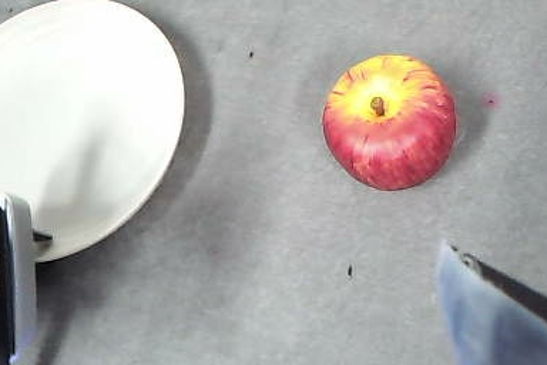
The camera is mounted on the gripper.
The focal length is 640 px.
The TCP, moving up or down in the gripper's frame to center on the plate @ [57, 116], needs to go 0.086 m down.
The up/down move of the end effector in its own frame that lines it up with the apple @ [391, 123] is 0.042 m down.
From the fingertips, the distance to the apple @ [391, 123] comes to 0.218 m.
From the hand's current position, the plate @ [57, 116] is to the left.
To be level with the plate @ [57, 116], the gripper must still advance 0.332 m.
